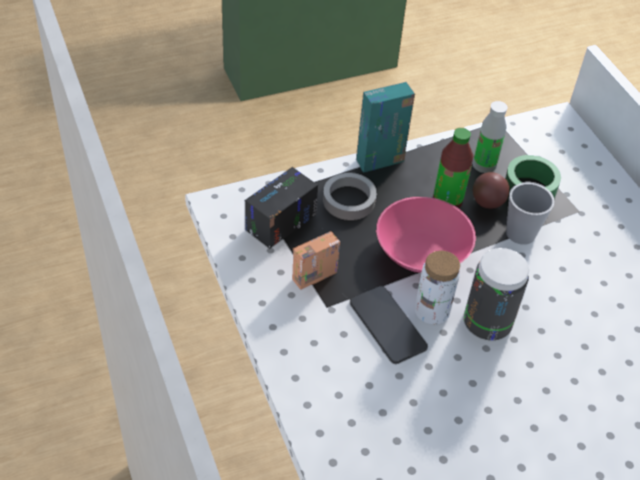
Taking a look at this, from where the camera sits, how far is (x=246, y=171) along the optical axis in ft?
10.320

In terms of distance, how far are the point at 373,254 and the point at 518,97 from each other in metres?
1.936

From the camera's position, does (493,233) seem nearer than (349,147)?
Yes

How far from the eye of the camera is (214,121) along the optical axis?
3.296m

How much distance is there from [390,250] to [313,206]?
16.3cm

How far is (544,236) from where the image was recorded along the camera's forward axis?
1.759m

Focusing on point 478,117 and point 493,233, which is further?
point 478,117

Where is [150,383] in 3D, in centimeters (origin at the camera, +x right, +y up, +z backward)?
(-19.7, -16.7, -112.0)

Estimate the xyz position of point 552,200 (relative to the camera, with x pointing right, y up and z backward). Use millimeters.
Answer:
(408, 69, -1690)

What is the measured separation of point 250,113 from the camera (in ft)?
10.934

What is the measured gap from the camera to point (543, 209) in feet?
5.660

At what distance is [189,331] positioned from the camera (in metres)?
2.716

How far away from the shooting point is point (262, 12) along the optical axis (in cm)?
311.9

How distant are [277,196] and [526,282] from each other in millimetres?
455

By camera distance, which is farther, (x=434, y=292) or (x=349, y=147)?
(x=349, y=147)

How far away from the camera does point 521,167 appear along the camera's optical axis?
1.833 meters

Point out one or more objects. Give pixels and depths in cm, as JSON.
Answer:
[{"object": "bowl", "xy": [424, 231], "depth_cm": 174.5}]

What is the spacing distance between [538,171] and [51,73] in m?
0.926
